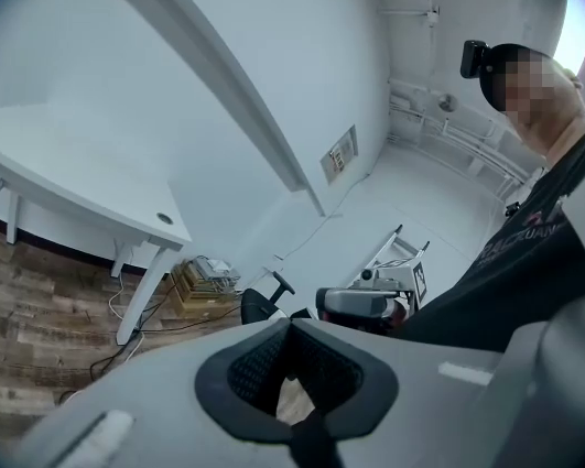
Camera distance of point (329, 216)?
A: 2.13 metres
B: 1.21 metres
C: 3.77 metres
A

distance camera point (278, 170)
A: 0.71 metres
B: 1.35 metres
B

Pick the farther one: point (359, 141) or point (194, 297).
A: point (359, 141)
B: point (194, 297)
A

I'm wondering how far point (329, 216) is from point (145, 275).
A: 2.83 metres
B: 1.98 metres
B

